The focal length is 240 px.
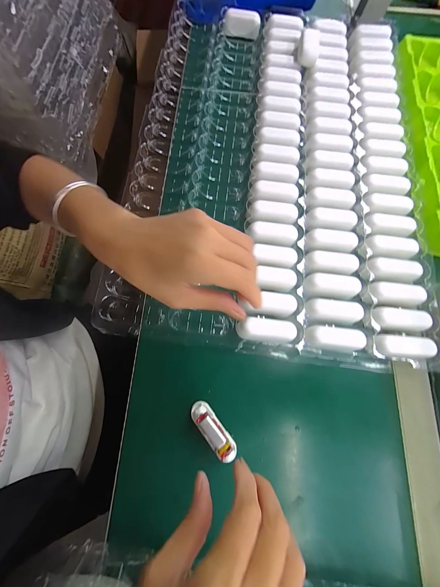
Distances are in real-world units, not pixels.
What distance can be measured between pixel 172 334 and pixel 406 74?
0.535m

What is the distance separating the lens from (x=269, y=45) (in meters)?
0.388

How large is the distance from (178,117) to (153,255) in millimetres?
316

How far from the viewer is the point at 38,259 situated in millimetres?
720

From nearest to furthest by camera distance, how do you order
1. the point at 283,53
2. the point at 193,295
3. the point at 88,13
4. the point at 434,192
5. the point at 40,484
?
the point at 193,295
the point at 40,484
the point at 434,192
the point at 283,53
the point at 88,13

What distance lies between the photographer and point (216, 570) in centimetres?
12.7

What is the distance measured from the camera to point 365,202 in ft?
1.076

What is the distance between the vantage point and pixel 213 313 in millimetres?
291

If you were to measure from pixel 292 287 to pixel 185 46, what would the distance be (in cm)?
45.6

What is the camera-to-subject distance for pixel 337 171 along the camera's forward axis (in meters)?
0.333

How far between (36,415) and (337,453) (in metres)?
0.447

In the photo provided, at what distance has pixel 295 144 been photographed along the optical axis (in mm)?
344

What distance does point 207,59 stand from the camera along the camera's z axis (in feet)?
1.281

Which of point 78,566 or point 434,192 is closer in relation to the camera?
point 78,566

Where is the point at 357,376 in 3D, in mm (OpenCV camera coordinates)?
(261, 158, 490)

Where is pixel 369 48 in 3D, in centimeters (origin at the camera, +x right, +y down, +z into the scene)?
(24.1, -40.1, 40.0)

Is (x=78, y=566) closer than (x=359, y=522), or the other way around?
(x=78, y=566)

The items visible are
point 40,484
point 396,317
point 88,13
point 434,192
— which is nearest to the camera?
point 40,484

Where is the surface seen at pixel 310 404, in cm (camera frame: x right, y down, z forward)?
(16.3, 20.4, 46.5)

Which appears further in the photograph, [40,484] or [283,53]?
[283,53]

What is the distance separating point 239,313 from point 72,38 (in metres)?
0.887

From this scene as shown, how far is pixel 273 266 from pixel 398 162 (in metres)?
0.244

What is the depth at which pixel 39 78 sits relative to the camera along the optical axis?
49.3cm
